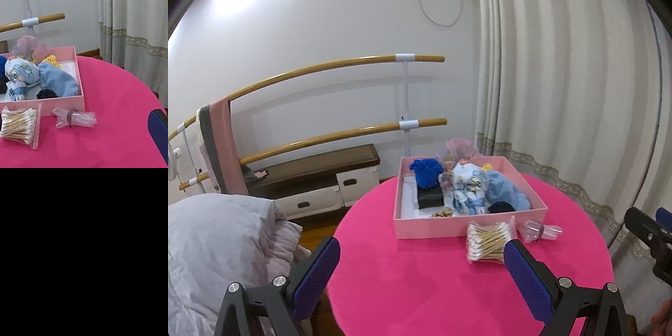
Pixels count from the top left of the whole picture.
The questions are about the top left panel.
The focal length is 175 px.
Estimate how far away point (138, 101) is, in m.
0.379
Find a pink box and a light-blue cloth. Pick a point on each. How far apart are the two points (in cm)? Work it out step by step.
Pink box: at (25, 104), depth ≈ 34.0 cm
Light-blue cloth: at (58, 81), depth ≈ 40.9 cm
Difference across the image ≈ 7.7 cm
Depth difference = 40.9 - 34.0 = 6.9 cm
Distance = √(difference across the image² + depth difference²) = √(7.7² + 6.9²) = 10.3 cm
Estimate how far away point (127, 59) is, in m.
1.571
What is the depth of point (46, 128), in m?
0.331
